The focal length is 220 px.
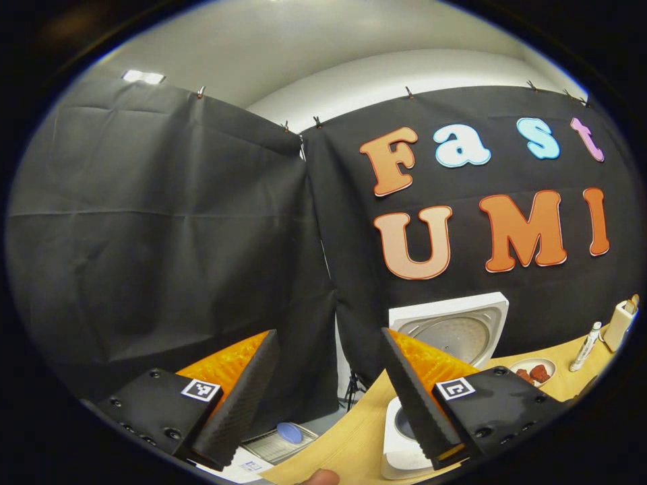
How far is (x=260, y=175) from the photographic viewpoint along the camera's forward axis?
809 millimetres

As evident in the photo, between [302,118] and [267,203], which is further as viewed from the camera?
[302,118]

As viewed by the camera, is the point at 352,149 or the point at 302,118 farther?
the point at 302,118

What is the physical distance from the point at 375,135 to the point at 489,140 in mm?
533

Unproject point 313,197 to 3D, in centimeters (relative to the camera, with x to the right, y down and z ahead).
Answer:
(-5.5, -26.9, 109.7)

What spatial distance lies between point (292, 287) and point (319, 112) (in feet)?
3.761

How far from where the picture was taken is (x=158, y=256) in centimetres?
40.9

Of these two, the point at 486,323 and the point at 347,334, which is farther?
the point at 347,334

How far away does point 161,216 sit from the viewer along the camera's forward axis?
432 mm

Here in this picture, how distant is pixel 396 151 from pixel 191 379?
3.272 feet

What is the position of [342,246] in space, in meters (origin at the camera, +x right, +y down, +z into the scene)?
(0.090, 0.024, 1.042)

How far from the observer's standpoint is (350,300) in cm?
102.0

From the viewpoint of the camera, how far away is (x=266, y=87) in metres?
1.414

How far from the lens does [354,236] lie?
3.320 ft

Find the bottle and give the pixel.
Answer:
(585, 351)

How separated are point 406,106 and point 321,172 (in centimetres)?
60.0

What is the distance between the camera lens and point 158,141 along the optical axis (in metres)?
0.416

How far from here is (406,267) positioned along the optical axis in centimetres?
82.5
